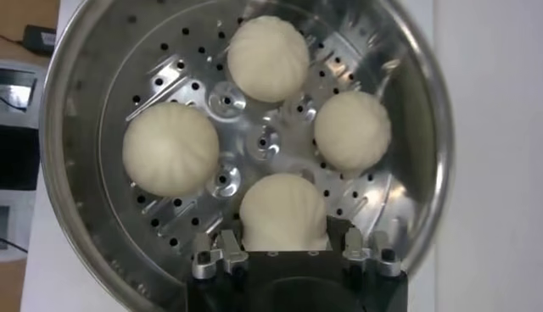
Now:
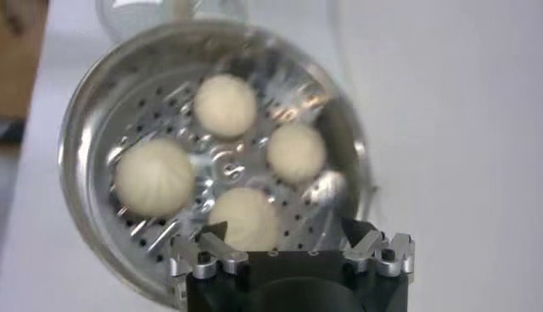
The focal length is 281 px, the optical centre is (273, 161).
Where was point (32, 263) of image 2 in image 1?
hidden
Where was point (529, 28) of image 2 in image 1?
out of view
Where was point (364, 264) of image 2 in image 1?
on the gripper
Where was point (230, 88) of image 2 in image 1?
[274, 37]
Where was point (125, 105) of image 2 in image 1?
[141, 51]
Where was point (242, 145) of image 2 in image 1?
[284, 113]
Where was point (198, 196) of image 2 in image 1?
[223, 173]
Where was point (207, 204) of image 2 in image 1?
[231, 187]
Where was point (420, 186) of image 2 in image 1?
[502, 171]
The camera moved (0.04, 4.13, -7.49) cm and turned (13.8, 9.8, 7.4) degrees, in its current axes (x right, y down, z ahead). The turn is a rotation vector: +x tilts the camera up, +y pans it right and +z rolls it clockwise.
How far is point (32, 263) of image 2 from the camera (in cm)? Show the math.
Match in image 1: hidden, so can't triangulate
Estimated depth: about 35.7 cm
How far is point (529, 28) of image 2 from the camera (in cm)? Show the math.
Match in image 1: out of view, so can't triangulate
Estimated depth: about 82.0 cm
